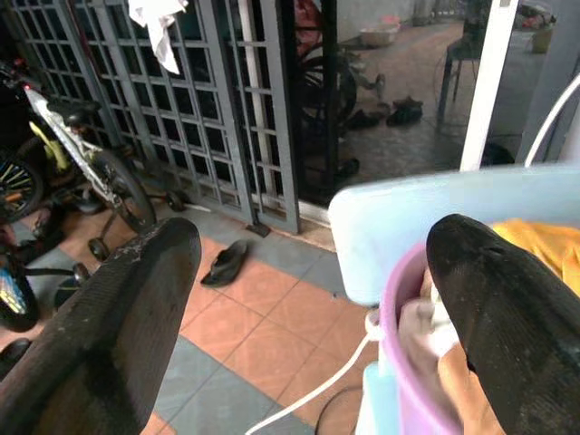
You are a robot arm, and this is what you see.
Depth to the spot at (305, 325), please.
1058 mm from the camera.

What distance separates the spot at (305, 325) from the spot at (266, 49)?
~797 mm

Which of the spot at (178, 124) and the spot at (285, 385) is the camera farther from?
I think the spot at (178, 124).

What is the distance between the camera and the spot at (266, 49)?
It's about 1034 mm away.

